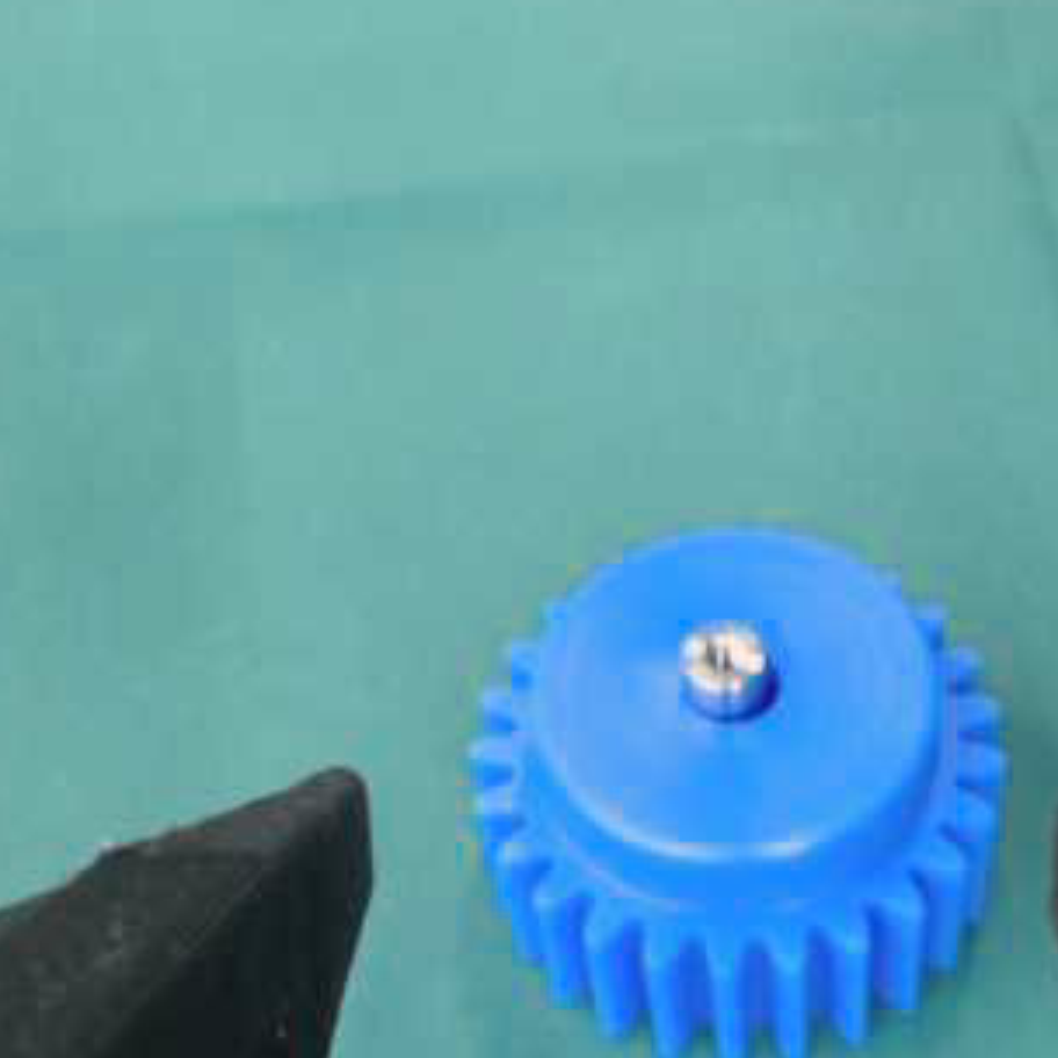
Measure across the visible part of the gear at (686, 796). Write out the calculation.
True size ≈ 7.6 cm
Edge pixels: (475, 796), (1000, 796)
Size in the image = 1000 - 475 = 525 px
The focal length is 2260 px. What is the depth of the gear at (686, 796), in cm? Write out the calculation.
Depth = focal length * true size / size in the image = 2260 * 7.6 / 525 = 32.7 cm
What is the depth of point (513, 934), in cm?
34.9
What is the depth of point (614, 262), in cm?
43.4
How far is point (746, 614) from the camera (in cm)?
32.6
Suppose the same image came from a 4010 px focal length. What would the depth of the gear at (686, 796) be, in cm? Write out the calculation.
Depth = focal length * true size / size in the image = 4010 * 7.6 / 525 = 58.0 cm
